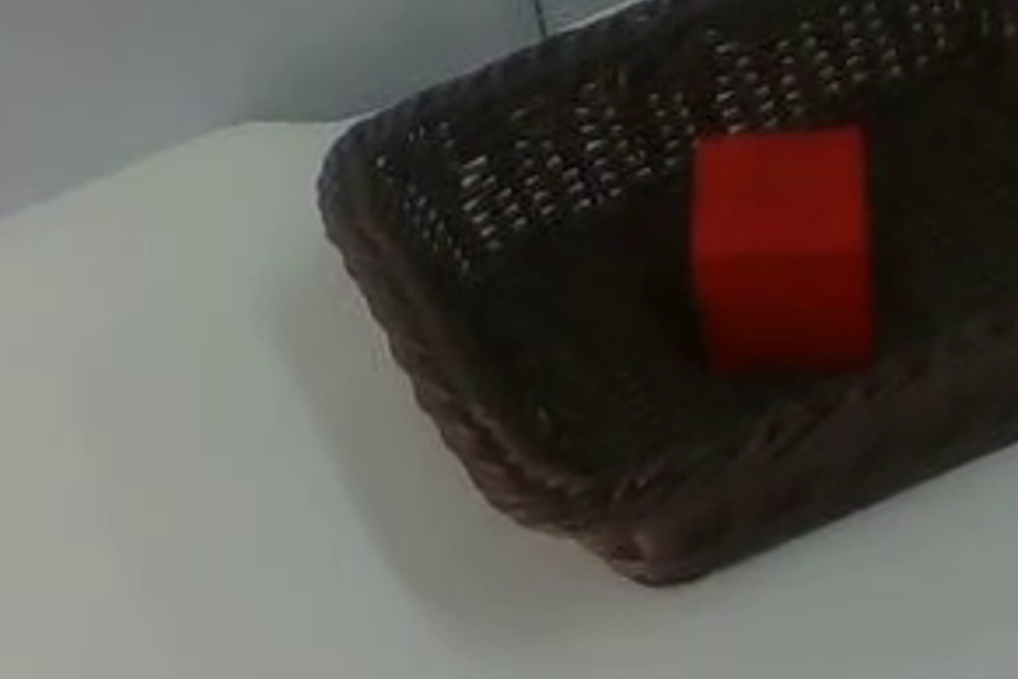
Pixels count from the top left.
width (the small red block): 0.049 meters.
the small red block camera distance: 0.609 meters.
